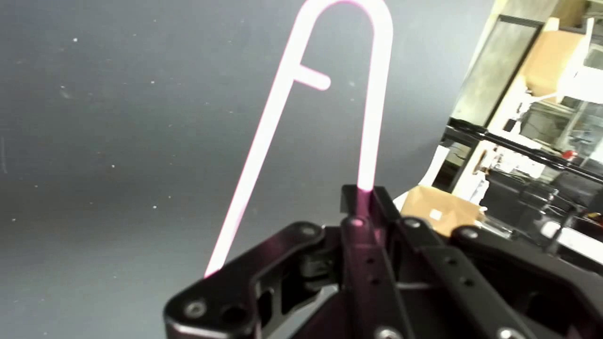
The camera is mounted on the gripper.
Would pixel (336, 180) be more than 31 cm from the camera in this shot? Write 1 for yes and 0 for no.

1

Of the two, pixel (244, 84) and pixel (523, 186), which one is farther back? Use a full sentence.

Between pixel (244, 84) and pixel (523, 186), the greater distance from the camera belongs to pixel (523, 186).

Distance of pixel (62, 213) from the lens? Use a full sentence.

Pixel (62, 213) appears at a camera distance of 25.5 cm.

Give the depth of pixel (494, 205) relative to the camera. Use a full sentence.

Seen from the camera, pixel (494, 205) lies at a depth of 182.6 cm.

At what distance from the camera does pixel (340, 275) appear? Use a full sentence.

From the look of it, pixel (340, 275) is 12.3 cm from the camera.

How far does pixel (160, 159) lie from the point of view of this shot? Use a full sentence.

The camera sees pixel (160, 159) at a depth of 29.5 cm.

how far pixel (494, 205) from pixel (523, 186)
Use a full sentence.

Going straight from pixel (494, 205) to pixel (523, 186) covers 17.9 cm.

